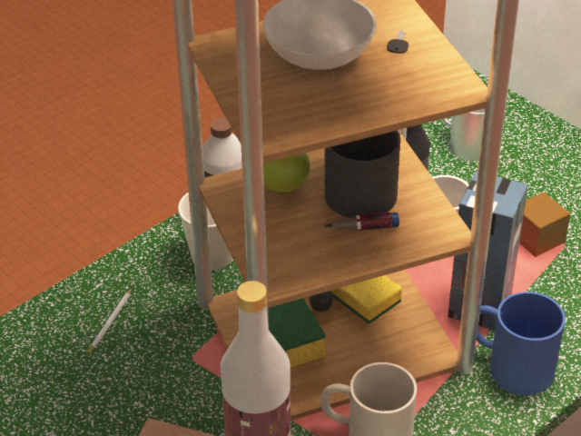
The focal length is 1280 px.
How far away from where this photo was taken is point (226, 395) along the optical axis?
140.2 centimetres

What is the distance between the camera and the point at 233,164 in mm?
1770

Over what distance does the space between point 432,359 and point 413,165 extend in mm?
250

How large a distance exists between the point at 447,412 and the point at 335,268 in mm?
262

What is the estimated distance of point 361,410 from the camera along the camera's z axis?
4.837 ft

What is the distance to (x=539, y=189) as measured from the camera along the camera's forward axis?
1.896 metres

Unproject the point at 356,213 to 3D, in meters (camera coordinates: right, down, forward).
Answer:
(0.078, -0.006, 1.519)

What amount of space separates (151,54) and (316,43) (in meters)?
2.070

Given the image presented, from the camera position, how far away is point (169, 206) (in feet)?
9.776

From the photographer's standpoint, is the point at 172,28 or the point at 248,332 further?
the point at 172,28

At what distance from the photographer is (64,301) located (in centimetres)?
173.6

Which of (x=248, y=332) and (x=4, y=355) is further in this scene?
(x=4, y=355)

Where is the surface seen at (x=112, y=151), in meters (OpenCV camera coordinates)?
(-0.437, -0.163, 3.134)

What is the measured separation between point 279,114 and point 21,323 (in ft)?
1.851

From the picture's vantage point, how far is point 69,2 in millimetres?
3635

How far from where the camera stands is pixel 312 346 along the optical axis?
5.311 ft

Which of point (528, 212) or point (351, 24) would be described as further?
point (528, 212)
